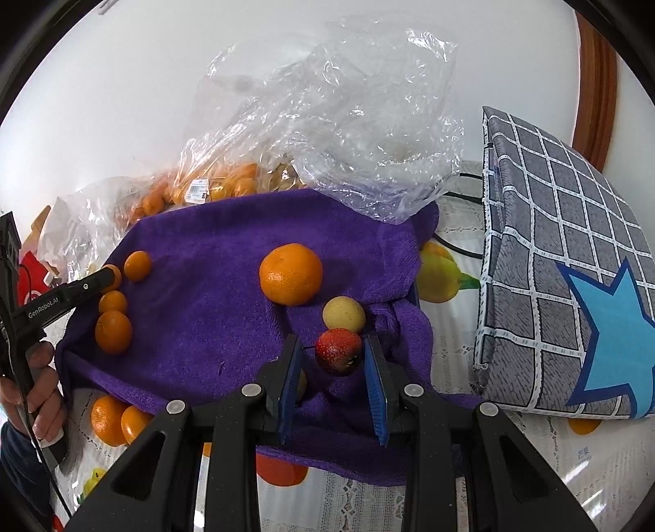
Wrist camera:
Horizontal move in the image needed to bring the grey checked cushion @ [531, 314] to the pale yellow fruit @ [342, 313]: left.
Moving the purple towel @ [205, 325] over to the pale yellow fruit @ [342, 313] requires a horizontal shift in the frame to the right.
the purple towel @ [205, 325] is the destination; in depth from the camera, the small red fruit @ [337, 350] goes farther
The larger orange @ [292, 270] is the target; the vertical direction the small red fruit @ [337, 350] needs to travel in the image is up.
Which way the grey checked cushion @ [531, 314] moves to reach the larger orange @ [292, 270], left or right in the image: left.
